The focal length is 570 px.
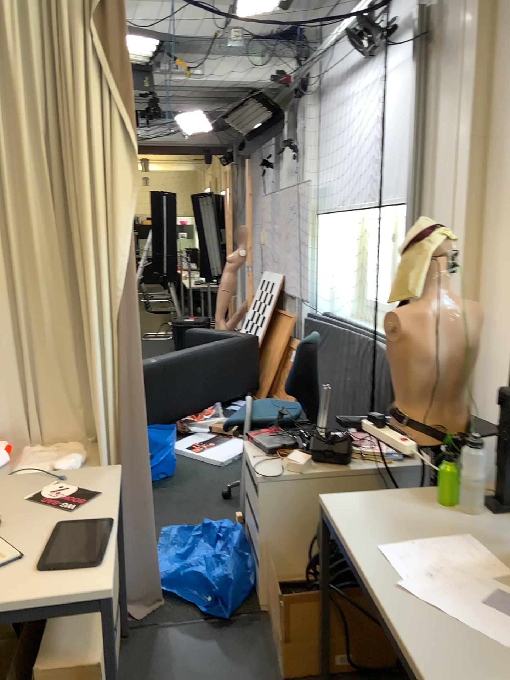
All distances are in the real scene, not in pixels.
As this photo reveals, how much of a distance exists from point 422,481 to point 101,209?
1621mm

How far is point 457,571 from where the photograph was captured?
1479 millimetres

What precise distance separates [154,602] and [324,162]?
3315 millimetres

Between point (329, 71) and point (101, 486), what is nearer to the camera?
point (101, 486)

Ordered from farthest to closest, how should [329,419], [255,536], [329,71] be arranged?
[329,71] > [329,419] > [255,536]

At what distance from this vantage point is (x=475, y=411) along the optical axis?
96.7 inches

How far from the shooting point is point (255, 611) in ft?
7.95

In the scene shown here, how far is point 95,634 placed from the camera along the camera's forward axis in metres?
1.57

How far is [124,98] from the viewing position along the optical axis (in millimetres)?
2232

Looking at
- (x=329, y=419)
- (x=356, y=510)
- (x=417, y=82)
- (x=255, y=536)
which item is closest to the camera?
(x=356, y=510)

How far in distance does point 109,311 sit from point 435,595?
1521 millimetres

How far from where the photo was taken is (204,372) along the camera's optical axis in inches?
191

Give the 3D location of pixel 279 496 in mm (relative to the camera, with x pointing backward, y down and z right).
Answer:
(-2387, 693, 106)

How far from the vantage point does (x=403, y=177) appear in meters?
3.19

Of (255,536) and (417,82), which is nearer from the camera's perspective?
(255,536)

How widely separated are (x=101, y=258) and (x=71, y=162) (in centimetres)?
39

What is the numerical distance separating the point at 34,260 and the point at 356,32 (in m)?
1.99

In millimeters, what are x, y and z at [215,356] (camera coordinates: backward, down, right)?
(-4938, 205, -338)

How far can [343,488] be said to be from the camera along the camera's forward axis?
8.02 feet

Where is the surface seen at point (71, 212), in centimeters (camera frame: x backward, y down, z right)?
(-230, -49, -74)

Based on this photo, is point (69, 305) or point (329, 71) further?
point (329, 71)

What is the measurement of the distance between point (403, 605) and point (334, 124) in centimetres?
356

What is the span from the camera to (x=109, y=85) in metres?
2.13
